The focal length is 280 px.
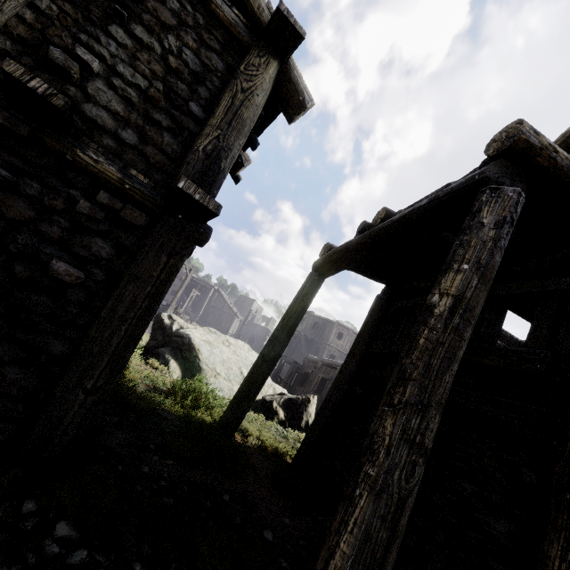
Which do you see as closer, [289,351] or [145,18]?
[145,18]

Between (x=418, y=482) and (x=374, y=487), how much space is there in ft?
1.05

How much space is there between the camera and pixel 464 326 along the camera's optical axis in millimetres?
2330

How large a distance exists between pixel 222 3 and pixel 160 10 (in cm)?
88

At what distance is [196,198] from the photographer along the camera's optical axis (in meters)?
2.94

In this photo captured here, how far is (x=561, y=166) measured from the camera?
3076mm

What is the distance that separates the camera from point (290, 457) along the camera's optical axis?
711 centimetres

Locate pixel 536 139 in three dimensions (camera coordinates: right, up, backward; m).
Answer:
(2.59, 1.50, -2.94)

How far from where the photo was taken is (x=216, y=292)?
49.3 m

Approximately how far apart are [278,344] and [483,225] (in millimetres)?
4775

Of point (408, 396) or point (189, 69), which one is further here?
point (189, 69)

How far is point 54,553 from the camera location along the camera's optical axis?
2008 mm

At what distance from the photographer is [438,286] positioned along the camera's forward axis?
2561 mm

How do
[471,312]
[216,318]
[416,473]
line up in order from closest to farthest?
[416,473]
[471,312]
[216,318]

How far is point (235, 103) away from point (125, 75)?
1.29 m

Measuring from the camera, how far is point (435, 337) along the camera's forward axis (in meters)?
2.30

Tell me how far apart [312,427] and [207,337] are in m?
7.06

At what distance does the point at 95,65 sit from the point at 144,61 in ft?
1.92

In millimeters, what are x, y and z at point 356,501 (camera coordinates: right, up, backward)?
(497, -1503, -1975)

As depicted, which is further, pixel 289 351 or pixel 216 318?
pixel 216 318

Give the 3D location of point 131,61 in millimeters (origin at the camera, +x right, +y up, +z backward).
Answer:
(-1787, 2595, -3314)

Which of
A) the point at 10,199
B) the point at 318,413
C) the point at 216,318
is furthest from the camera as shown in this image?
the point at 216,318

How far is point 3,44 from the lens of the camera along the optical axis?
2.72m
